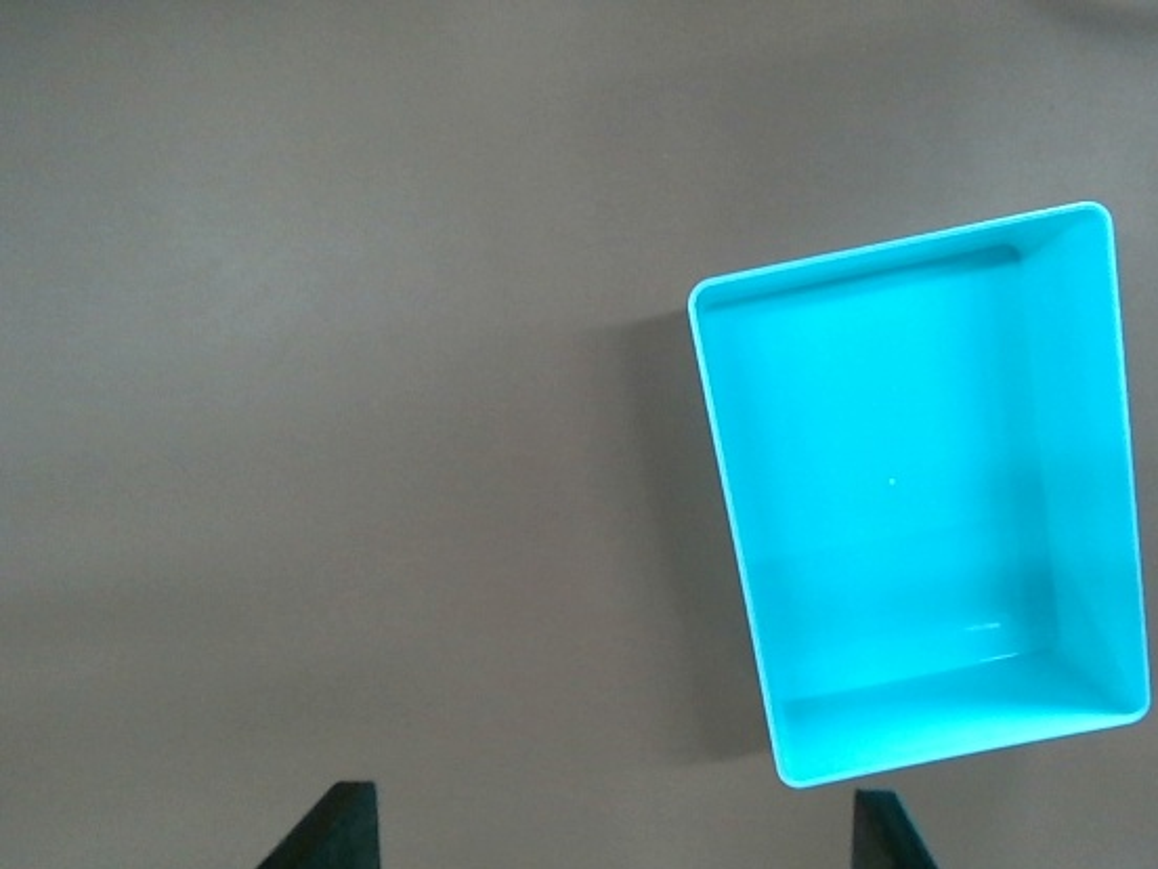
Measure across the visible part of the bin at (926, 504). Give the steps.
Real size ≈ 25.7 cm
Opposite edges: (733, 536), (1130, 458)
Size in the image = √((1130 − 733)² + (536 − 458)²) = 405 px
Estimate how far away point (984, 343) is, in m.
0.56
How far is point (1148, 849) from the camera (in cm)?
64.3
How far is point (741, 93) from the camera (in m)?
0.53
